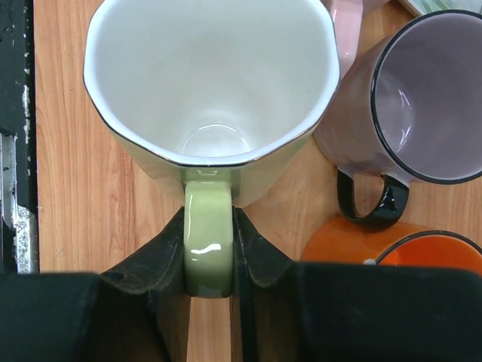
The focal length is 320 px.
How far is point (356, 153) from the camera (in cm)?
19.3
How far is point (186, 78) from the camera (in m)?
0.154
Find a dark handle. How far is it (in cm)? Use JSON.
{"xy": [385, 215], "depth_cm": 17.5}
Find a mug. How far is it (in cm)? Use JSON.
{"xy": [422, 122], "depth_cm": 22.8}
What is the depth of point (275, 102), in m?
0.149
